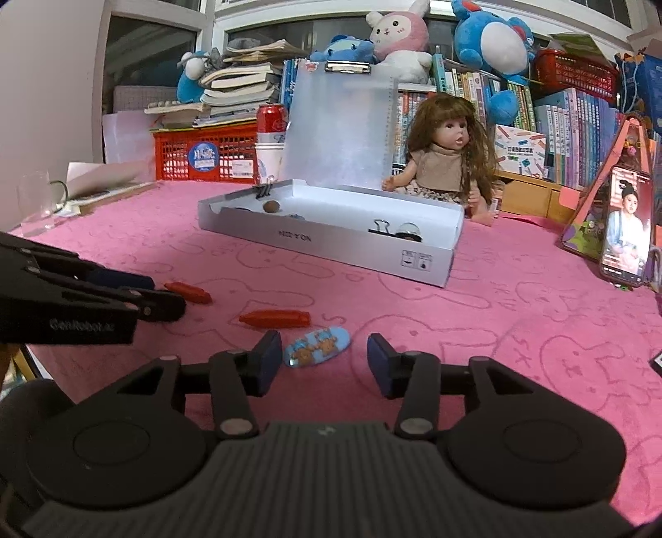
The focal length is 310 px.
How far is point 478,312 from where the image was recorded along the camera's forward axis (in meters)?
0.23

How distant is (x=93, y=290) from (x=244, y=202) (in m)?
0.33

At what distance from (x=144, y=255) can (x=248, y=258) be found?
11.9 centimetres

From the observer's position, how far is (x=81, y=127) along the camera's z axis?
50.1cm

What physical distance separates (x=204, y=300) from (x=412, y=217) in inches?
13.39

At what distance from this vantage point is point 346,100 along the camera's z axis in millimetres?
587

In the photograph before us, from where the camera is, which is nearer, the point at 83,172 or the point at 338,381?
the point at 338,381

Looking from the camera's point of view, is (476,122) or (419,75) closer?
(476,122)

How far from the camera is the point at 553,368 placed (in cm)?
15.7

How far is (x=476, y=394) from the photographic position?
0.07 meters

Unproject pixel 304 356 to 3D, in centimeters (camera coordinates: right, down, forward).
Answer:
(-1.3, 5.3, 16.9)

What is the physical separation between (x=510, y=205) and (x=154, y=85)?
992 millimetres

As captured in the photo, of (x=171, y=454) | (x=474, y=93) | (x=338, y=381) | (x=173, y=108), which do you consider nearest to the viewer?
(x=171, y=454)

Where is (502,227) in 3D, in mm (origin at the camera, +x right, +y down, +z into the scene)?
(306, -63, 476)

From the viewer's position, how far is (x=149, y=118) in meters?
0.70

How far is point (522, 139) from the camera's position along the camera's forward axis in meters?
0.50

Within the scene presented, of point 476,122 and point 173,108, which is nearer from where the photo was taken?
point 476,122

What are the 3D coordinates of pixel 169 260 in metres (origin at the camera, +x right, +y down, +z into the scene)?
(-0.158, -0.003, 0.280)

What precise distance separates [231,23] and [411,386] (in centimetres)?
115.4

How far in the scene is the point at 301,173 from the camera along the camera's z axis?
605mm

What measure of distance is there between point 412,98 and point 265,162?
1.119ft

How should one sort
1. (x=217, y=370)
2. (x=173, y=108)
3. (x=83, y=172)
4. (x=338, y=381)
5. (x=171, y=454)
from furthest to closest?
(x=173, y=108) → (x=83, y=172) → (x=338, y=381) → (x=217, y=370) → (x=171, y=454)

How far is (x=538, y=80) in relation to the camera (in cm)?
52.2
